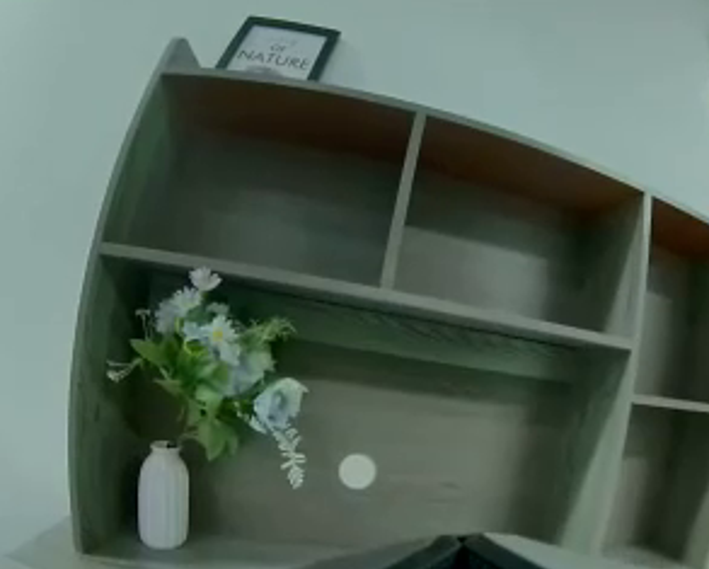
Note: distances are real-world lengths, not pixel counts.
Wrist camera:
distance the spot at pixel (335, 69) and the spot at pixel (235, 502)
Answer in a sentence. The spot at pixel (235, 502) lies at a distance from the spot at pixel (335, 69) of about 642 mm.
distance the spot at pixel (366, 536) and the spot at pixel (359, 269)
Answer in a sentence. The spot at pixel (359, 269) lies at a distance from the spot at pixel (366, 536) of about 368 mm.
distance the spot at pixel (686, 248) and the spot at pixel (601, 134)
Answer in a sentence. The spot at pixel (601, 134) lies at a distance from the spot at pixel (686, 248) of about 254 mm.
